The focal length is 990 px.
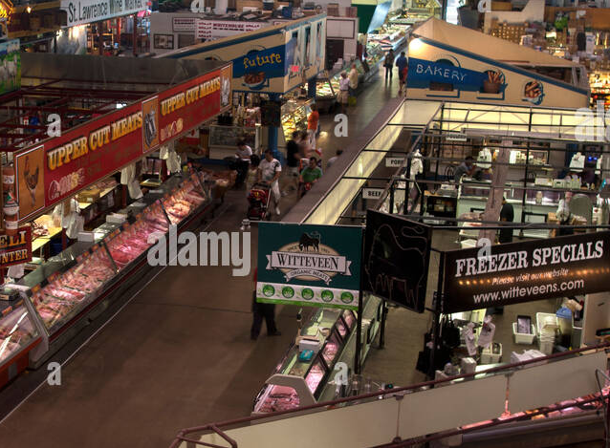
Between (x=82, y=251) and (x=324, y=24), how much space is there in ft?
48.6

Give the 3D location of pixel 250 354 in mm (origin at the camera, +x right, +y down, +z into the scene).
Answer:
(-758, 1810, 13550)

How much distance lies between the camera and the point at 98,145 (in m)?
14.9

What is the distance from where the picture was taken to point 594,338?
1328 cm

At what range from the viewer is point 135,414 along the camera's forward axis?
11575 mm

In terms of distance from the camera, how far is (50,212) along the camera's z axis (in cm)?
1540

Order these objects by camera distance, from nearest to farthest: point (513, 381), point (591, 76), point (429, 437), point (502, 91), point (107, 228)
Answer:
point (429, 437) → point (513, 381) → point (107, 228) → point (502, 91) → point (591, 76)

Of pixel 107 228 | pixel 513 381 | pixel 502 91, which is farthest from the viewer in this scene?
pixel 502 91

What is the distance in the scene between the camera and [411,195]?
58.0 ft

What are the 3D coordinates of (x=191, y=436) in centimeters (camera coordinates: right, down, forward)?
(-89, 167, 763)

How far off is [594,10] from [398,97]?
13.1 meters

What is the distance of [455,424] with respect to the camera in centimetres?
1020

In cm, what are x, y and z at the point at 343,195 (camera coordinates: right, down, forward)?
(58, -43, 1536)

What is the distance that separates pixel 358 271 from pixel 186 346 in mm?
3588

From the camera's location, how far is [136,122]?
16.3 meters

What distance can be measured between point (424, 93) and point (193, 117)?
587cm

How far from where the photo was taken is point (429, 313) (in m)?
15.2

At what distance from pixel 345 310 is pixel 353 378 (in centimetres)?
107

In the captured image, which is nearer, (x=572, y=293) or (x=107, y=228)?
(x=572, y=293)

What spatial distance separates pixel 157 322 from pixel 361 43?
2270 cm

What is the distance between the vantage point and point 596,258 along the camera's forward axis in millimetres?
11502

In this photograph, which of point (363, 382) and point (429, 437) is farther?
point (363, 382)

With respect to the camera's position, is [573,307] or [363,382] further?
[573,307]
